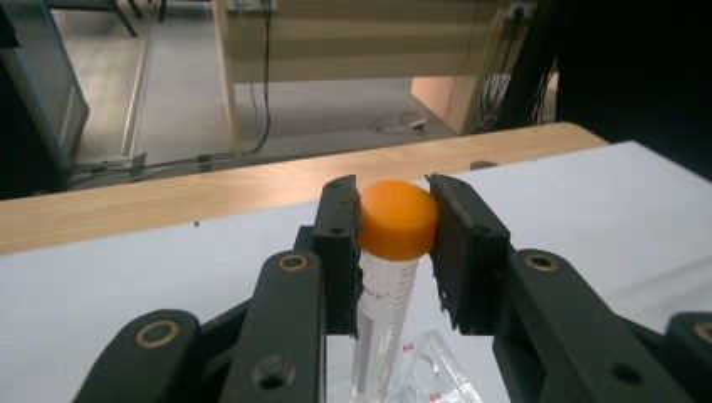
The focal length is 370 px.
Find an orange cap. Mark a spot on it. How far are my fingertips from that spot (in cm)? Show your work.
Where the fingertips would meet: pixel (387, 207), depth ≈ 11.2 cm
Orange cap: pixel (398, 207), depth ≈ 10.0 cm
Ahead = object depth - fingertip depth = 10.0 - 11.2 = -1.2 cm
Right of the fingertips ≈ 0.2 cm
Down from the fingertips ≈ 0.0 cm
Straight-line distance = √(ahead² + right² + down²) = √((-1.2)² + 0.2² + 0.0²) = 1.2 cm
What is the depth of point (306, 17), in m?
1.324
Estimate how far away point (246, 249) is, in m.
0.299
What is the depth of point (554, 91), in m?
1.435
